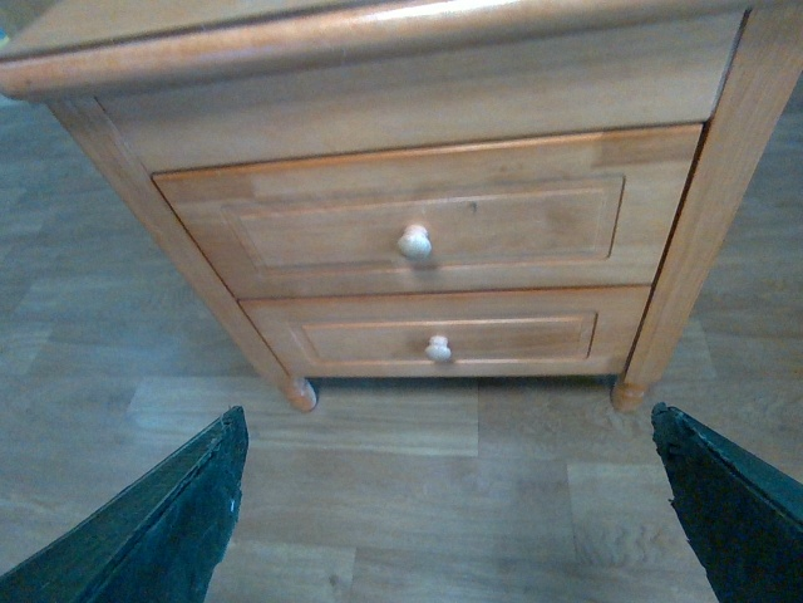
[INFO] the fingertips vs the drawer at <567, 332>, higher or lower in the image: Lower.
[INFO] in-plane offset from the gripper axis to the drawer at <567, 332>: 147 millimetres right; 187 millimetres down.
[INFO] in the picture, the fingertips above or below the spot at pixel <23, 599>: Above.
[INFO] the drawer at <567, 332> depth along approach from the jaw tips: 322 millimetres.
